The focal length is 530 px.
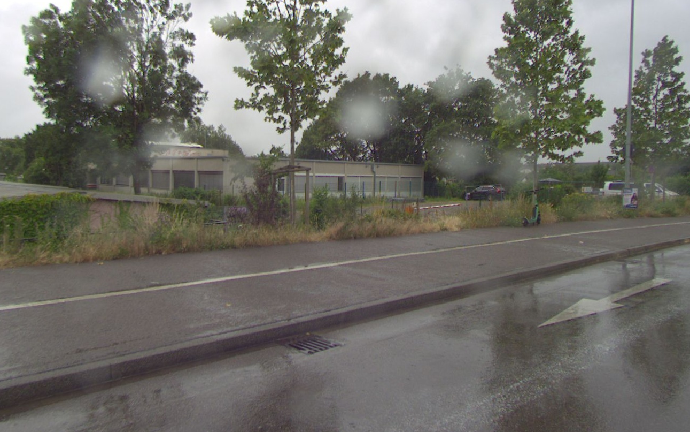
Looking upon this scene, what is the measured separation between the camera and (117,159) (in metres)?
33.4

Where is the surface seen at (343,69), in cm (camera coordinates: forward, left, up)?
(1288, 5, 344)

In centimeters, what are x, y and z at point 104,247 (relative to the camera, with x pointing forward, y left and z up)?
(832, 393, -51)

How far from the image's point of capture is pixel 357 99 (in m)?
73.6

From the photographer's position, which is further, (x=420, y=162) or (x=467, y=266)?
(x=420, y=162)

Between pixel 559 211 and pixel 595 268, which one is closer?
pixel 595 268

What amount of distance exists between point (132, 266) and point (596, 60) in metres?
18.8

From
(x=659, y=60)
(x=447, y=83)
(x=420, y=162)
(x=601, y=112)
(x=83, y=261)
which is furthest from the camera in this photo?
(x=420, y=162)

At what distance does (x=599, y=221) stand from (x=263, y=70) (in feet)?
47.7

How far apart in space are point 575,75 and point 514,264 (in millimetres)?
13637

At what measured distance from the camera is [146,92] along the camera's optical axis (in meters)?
33.8

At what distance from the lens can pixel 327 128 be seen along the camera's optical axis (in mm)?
76310

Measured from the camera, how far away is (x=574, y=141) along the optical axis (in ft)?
66.3

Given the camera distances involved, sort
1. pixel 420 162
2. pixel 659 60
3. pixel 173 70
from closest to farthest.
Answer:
1. pixel 659 60
2. pixel 173 70
3. pixel 420 162

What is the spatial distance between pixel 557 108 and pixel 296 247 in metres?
15.9

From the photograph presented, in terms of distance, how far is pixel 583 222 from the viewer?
64.0 feet

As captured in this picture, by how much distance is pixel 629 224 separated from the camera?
20338 mm

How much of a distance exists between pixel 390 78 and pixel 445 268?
72.1 m

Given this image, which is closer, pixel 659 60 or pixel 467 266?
pixel 467 266

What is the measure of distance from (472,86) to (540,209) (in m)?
49.5

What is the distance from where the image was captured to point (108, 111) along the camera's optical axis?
103 ft

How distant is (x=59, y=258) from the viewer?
7.69 m

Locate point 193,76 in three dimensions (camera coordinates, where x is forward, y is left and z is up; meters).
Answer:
(35.75, 10.61, 9.40)
